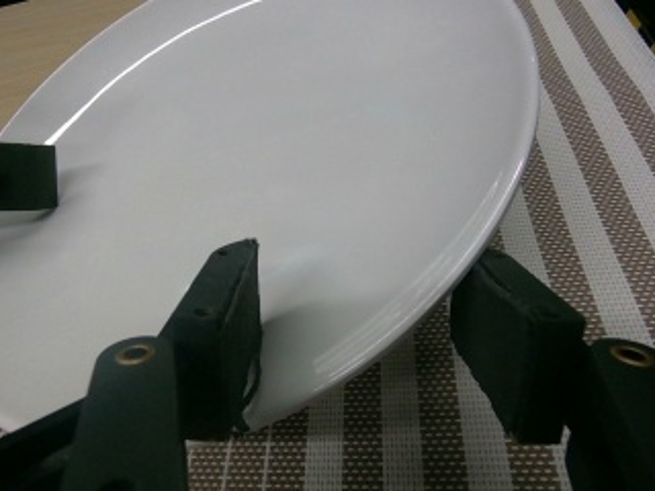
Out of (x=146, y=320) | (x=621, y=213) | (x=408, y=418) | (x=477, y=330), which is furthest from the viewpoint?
(x=621, y=213)

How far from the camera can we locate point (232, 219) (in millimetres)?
128

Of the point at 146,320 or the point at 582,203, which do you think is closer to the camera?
the point at 146,320

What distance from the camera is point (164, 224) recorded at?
14.1 centimetres

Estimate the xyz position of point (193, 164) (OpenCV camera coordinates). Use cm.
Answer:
(-4.8, -2.9, 15.8)

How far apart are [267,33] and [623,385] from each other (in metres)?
0.170

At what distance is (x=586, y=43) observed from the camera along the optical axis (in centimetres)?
22.0

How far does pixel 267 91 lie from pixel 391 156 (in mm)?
75

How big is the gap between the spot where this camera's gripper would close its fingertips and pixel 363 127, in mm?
43

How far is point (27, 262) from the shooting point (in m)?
0.142

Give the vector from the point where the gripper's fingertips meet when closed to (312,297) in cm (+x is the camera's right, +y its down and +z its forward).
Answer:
(-1.0, 0.5, -1.9)

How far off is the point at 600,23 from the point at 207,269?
246mm

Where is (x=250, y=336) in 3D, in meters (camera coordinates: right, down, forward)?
(-0.014, 0.017, 0.083)

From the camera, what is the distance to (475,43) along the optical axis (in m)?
0.113

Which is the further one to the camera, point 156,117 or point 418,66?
point 156,117

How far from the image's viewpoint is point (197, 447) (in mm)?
139

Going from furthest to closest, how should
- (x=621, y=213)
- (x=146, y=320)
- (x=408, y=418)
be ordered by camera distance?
(x=621, y=213) → (x=408, y=418) → (x=146, y=320)

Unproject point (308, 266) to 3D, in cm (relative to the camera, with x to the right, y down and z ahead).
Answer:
(-0.4, 0.5, 9.9)

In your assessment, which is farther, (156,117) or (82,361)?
(156,117)

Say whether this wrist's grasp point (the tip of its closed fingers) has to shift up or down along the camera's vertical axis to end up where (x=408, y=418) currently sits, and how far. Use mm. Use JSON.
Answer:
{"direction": "down", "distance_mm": 45}

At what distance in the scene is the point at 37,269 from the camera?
13.9 cm

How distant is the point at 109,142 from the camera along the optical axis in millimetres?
177

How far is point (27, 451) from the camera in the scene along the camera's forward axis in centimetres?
6.1

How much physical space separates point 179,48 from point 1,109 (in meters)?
0.208

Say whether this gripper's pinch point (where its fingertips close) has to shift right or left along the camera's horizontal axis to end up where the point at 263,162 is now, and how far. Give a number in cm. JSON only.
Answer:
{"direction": "left", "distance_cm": 2.7}

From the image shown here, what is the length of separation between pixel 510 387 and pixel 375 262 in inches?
1.34
